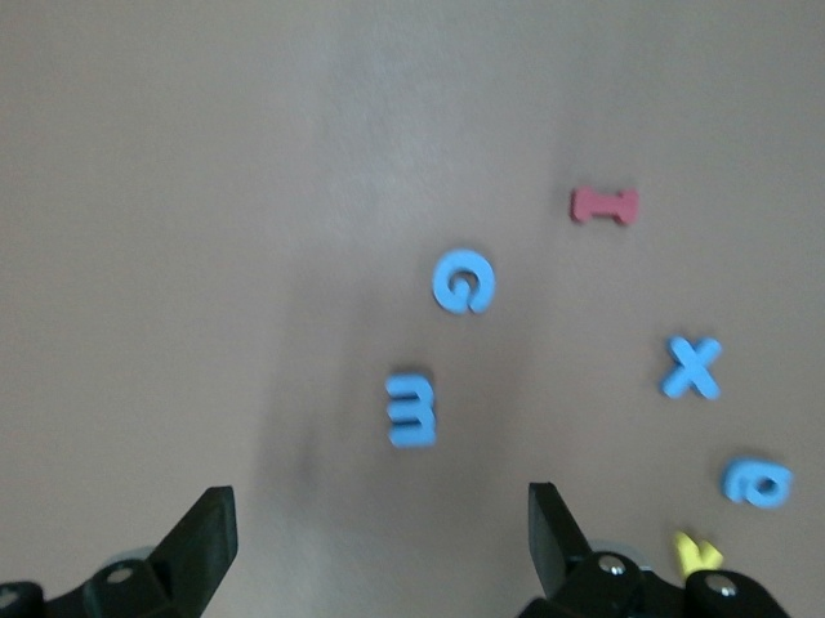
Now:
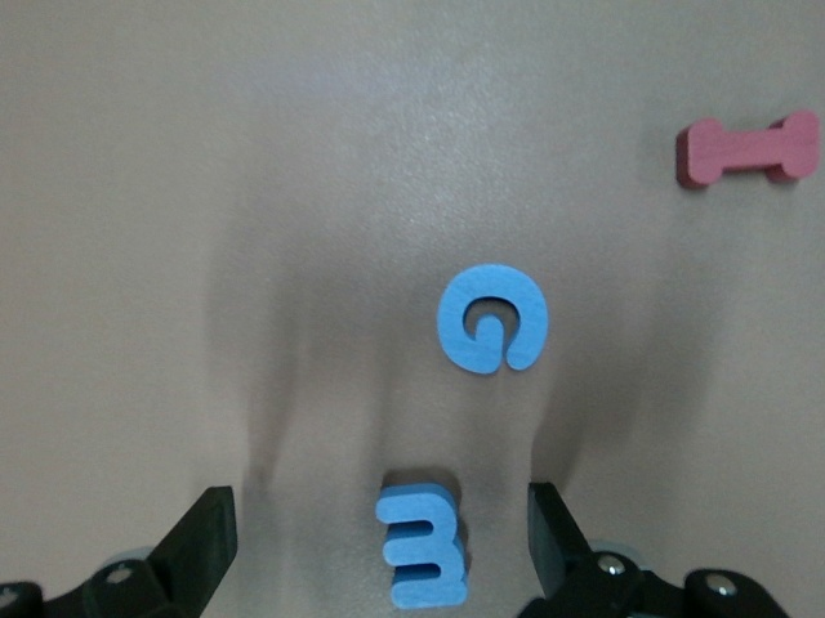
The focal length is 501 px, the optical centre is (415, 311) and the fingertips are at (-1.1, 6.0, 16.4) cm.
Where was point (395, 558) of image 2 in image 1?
[395, 415]
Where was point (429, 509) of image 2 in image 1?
[417, 388]
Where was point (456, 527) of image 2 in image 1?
[434, 400]
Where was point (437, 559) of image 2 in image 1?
[421, 417]
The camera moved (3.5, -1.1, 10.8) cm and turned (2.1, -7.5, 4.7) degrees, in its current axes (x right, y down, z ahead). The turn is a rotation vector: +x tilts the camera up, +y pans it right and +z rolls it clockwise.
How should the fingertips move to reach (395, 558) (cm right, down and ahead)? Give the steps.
Same point in image 1: (395, 415)
Lens distortion: small
With the camera's turn undone = (395, 415) rotated by (-2.1, 7.5, -4.7) degrees = (470, 433)
Shift in y = 433 − 558 = -125 px
Pixels from centre = 433 − 311 = 122 px
Depth = (focal length × move down − pixels from centre × move ahead) ÷ shift = (501 × (-1.1) − 122 × 10.8) ÷ (-125) = (-551.1 − 1317.6) ÷ (-125) = -1868.7 ÷ (-125) = 14.9 cm
Right of the camera = (x − centre x) × depth ÷ focal length = (395 − 415) × 14.9 ÷ 501 = -0.6 cm
Down from the camera = (y − centre y) × depth ÷ focal length = (558 − 311) × 14.9 ÷ 501 = 7.3 cm
From the fingertips = (right, down, depth) − fingertips = (-0.6, 7.3, 14.9) − (-1.1, 6.0, 16.4) = (0.5, 1.3, -1.5) cm
Would closing now pinch that exact spot? maybe
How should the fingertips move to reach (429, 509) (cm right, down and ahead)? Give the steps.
Same point in image 1: (417, 388)
Lens distortion: small
With the camera's turn undone = (417, 388) rotated by (-2.1, 7.5, -4.7) degrees = (490, 405)
Shift in y = 405 − 509 = -104 px
Pixels from centre = 405 − 311 = 94 px
Depth = (focal length × move down − pixels from centre × move ahead) ÷ shift = (501 × (-1.1) − 94 × 10.8) ÷ (-104) = (-551.1 − 1015.2) ÷ (-104) = -1566.3 ÷ (-104) = 15.1 cm
Right of the camera = (x − centre x) × depth ÷ focal length = (429 − 415) × 15.1 ÷ 501 = 0.4 cm
Down from the camera = (y − centre y) × depth ÷ focal length = (509 − 311) × 15.1 ÷ 501 = 6.0 cm
From the fingertips = (right, down, depth) − fingertips = (0.4, 6.0, 15.1) − (-1.1, 6.0, 16.4) = (1.5, 0.0, -1.3) cm
Would closing now pinch that exact spot? yes
